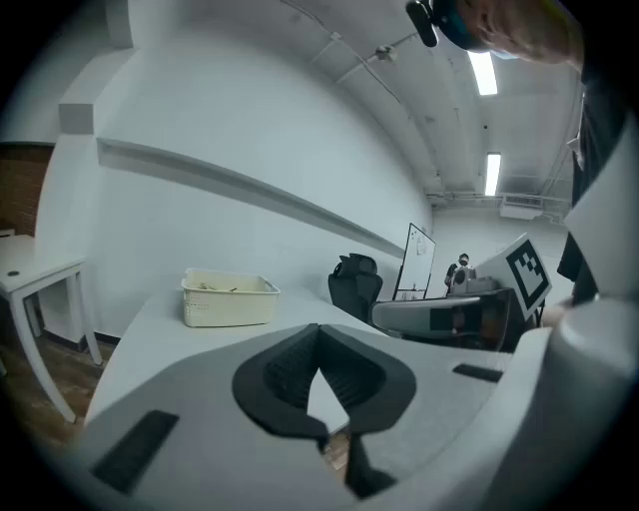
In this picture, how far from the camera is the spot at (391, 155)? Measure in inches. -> 79.3 inches
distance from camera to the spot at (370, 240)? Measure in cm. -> 209.1 centimetres
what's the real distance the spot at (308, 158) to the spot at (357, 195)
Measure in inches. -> 28.0 inches
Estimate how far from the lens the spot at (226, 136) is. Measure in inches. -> 29.4 inches
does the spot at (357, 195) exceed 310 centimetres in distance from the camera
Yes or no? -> no
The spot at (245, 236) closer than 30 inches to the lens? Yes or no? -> no
